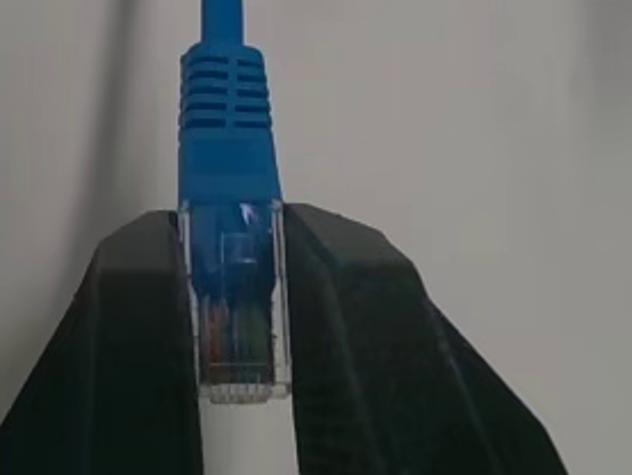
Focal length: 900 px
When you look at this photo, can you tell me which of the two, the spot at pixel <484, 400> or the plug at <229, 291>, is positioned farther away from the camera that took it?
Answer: the plug at <229, 291>
